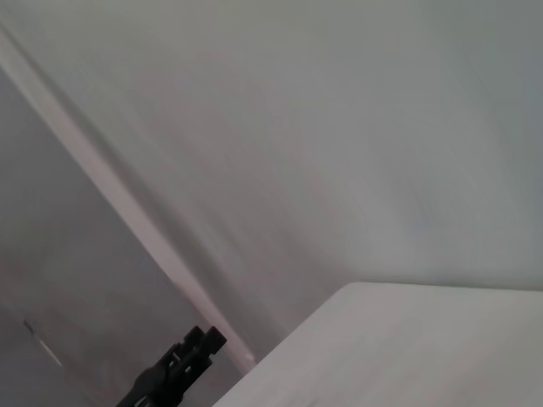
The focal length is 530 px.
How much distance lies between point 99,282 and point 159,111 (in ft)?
2.612

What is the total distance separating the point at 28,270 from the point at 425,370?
1.283 m

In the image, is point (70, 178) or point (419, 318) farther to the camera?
point (70, 178)

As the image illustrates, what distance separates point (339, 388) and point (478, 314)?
170 millimetres

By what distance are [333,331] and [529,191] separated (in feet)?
1.110

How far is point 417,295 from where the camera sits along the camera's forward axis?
0.659 m

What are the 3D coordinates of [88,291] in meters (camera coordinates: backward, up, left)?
(-1.540, -0.254, 0.528)

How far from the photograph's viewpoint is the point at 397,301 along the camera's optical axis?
673 millimetres

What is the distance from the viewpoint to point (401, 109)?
1.697ft

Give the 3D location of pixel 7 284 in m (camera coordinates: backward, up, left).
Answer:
(-1.497, -0.227, 0.737)

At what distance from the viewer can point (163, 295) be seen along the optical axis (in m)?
1.570

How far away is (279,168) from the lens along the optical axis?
0.755m

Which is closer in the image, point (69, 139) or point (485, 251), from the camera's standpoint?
point (485, 251)

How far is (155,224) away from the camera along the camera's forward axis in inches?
52.18

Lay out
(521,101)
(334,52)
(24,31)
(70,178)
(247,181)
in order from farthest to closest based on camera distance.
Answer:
(70,178) → (24,31) → (247,181) → (334,52) → (521,101)

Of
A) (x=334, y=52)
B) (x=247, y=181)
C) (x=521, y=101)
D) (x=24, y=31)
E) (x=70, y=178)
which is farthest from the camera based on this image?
(x=70, y=178)

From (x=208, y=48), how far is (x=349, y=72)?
0.762ft

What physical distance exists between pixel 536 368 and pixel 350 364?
22.5 cm

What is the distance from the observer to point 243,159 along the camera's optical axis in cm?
81.5

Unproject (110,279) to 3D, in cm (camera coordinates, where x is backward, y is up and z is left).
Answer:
(-154.1, -22.0, 46.6)

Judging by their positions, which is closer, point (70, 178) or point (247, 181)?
point (247, 181)

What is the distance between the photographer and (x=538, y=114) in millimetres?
415

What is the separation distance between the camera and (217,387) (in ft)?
5.101
